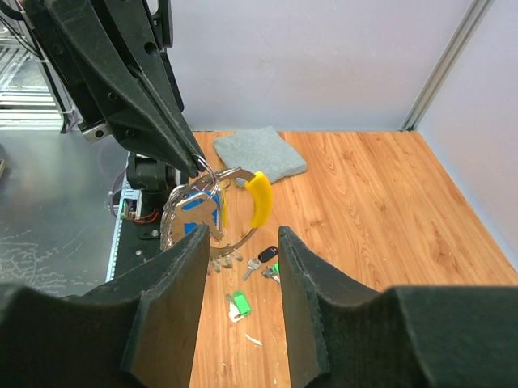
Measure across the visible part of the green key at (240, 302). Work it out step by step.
Physical size ≈ 4.7 cm
Opposite edges: (235, 291), (247, 314)
Apparent size = sqrt((247 - 235)^2 + (314 - 291)^2) = 26 px
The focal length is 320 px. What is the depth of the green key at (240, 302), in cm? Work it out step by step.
Distance from the camera = focal length * physical size / apparent size = 320 * 4.7 / 26 = 57.8 cm
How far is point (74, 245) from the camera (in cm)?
61.3
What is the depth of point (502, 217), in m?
0.728
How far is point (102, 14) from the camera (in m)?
0.183
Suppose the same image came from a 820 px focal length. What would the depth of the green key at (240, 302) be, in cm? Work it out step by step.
Distance from the camera = focal length * physical size / apparent size = 820 * 4.7 / 26 = 148.2 cm
